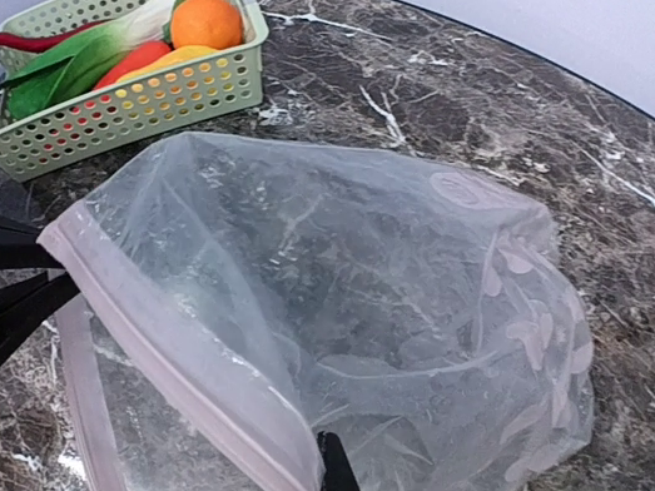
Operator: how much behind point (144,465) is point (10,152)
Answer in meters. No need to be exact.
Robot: 0.05
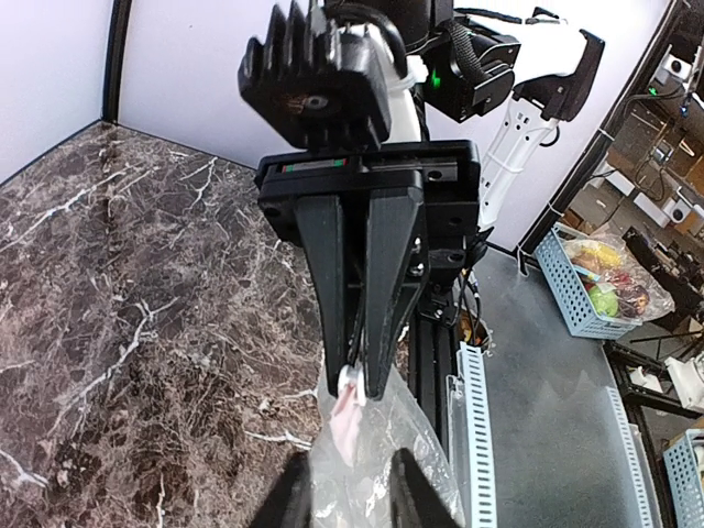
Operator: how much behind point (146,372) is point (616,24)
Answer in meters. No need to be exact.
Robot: 0.12
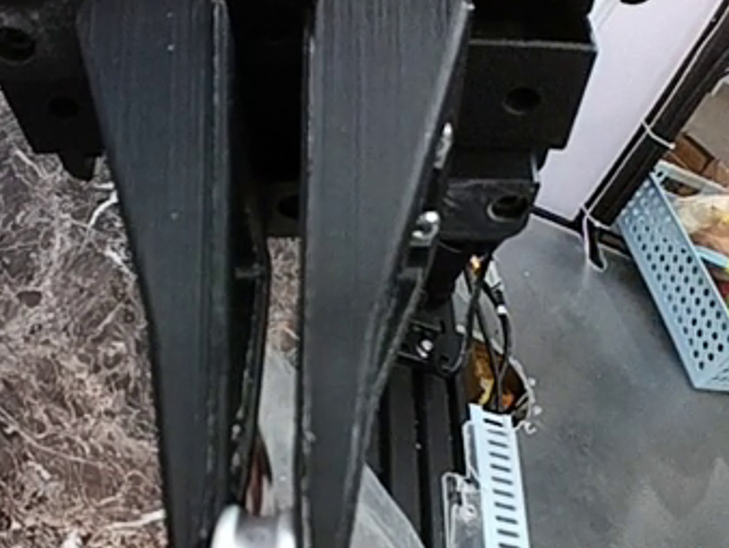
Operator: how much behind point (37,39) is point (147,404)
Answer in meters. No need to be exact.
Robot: 0.33
